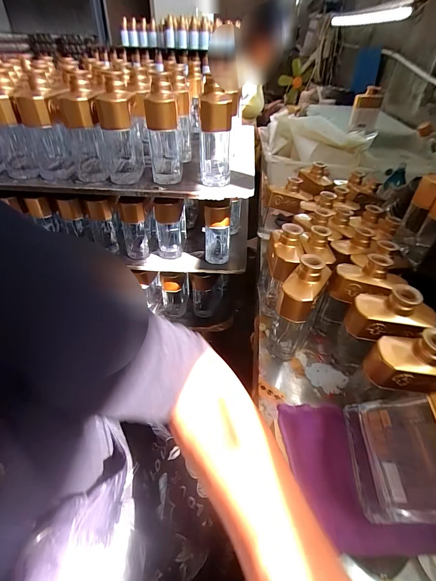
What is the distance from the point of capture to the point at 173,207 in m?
0.712

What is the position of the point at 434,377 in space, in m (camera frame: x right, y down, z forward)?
(0.257, 0.104, 0.360)

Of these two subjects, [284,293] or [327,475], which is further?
[284,293]

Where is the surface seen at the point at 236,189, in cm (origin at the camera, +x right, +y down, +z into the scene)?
(3.4, -18.3, 54.8)

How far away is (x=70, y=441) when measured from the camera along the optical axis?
20.0 cm

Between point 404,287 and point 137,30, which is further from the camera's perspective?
point 137,30

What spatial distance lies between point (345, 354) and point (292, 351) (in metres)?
0.088

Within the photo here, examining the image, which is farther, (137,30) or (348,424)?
(137,30)

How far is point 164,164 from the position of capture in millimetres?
601

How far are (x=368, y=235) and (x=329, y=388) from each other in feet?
0.934

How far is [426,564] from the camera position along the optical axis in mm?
318

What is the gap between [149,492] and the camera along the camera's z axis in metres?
0.362

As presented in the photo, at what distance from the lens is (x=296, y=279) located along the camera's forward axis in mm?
469

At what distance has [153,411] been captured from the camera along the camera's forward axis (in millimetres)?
240

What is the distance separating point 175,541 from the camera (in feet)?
1.396

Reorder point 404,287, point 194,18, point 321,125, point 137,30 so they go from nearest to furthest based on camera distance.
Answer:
point 404,287 < point 321,125 < point 194,18 < point 137,30

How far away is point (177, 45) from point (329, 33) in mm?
1004

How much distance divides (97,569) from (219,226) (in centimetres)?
53.4

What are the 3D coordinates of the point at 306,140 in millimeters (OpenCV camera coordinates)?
(300, -508, 1028)

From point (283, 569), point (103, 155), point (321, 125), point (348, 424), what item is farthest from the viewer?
point (321, 125)

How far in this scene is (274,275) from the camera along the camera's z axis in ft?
1.781

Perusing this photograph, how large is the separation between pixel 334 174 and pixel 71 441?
0.992 metres

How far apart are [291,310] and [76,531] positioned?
13.82 inches
